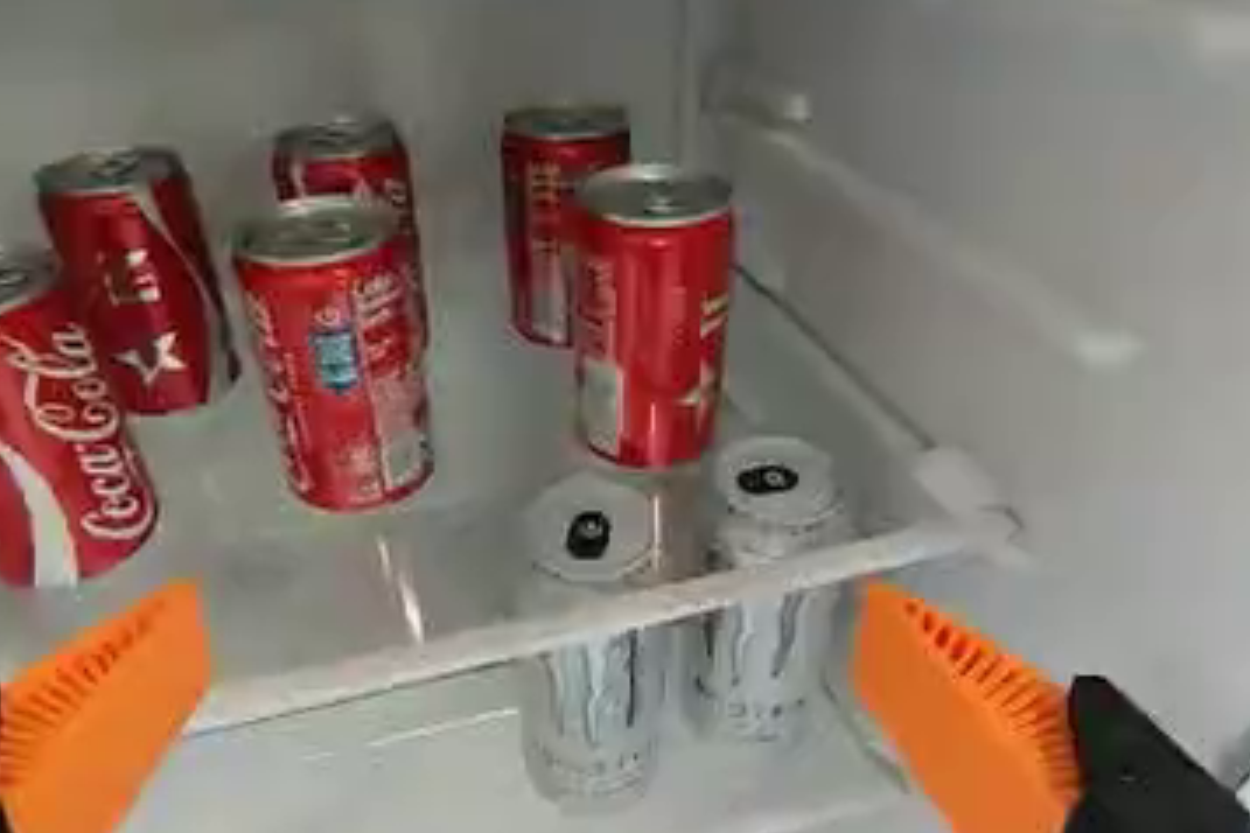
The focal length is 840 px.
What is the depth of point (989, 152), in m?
0.273
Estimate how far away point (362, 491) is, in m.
0.301
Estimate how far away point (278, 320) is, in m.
0.263
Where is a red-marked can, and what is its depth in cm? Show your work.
Pixel: (120, 208)
Opposite edges: (104, 151), (173, 412)
Apparent size = sqrt((173 - 104)^2 + (412 - 151)^2) = 270 px
Actual size ≈ 10.8 cm
Distance from the camera = focal length * actual size / apparent size = 840 * 10.8 / 270 = 33.6 cm
